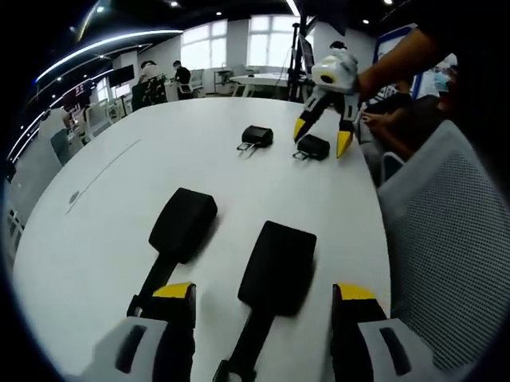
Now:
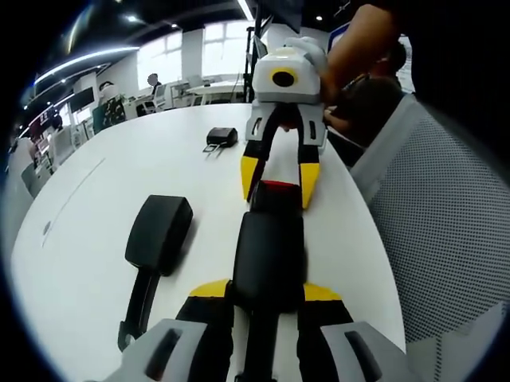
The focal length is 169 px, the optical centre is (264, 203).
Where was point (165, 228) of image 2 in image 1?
[189, 221]
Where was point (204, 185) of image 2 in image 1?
[233, 182]
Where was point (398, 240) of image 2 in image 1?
[408, 270]
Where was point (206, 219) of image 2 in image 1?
[230, 217]
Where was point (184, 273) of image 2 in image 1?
[200, 263]
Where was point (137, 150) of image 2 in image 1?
[173, 135]
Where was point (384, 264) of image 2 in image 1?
[386, 292]
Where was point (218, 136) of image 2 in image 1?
[254, 135]
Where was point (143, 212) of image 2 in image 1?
[171, 204]
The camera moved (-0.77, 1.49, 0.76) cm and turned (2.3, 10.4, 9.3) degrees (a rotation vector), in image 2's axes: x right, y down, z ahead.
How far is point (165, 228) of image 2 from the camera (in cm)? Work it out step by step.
Same point in image 1: (189, 221)
Lens distortion: too large to triangulate
Depth by eye ~ 12.3 cm
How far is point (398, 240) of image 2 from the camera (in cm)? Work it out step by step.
Same point in image 1: (408, 270)
Lens distortion: too large to triangulate
Depth by eye ~ 17.1 cm
